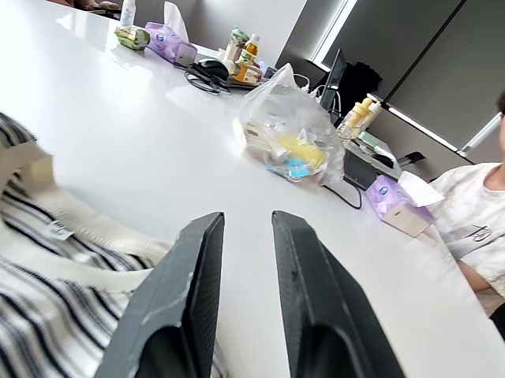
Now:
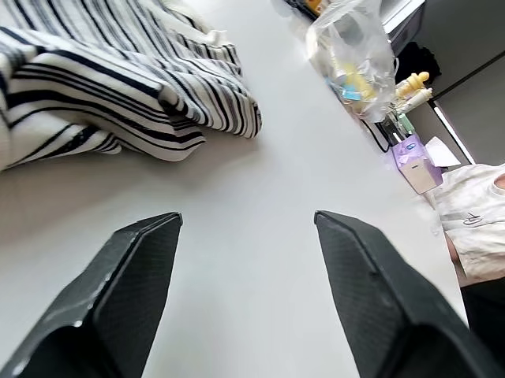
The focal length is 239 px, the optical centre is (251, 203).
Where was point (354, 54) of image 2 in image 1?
[287, 128]
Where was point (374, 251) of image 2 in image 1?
on the gripper
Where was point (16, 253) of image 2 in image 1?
out of view
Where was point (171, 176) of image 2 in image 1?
out of view
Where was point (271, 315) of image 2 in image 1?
out of view
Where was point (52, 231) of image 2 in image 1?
out of view
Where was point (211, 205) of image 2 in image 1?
out of view
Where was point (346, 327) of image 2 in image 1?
on the gripper
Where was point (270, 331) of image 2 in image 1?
out of view
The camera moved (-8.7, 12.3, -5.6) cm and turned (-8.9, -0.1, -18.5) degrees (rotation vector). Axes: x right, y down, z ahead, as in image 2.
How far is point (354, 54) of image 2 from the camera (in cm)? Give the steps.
In image 1: (287, 128)
Lens distortion: small
With the camera's turn undone = (287, 128) rotated by (8.9, 0.1, 18.5) degrees = (319, 102)
Parallax in y = 102 - 54 = 48 px
Pixels from centre = 102 - 203 = -101 px
Depth = (focal length * move down - pixels from centre * move ahead) / parallax = (239 * 12.3 - (-101) * (-5.6)) / 48 = (2939.7 - 565.6) / 48 = 2374.1 / 48 = 49.5 cm
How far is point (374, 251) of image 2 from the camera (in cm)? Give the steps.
In image 1: it moves with the camera, so can't triangulate
Depth: about 6.2 cm
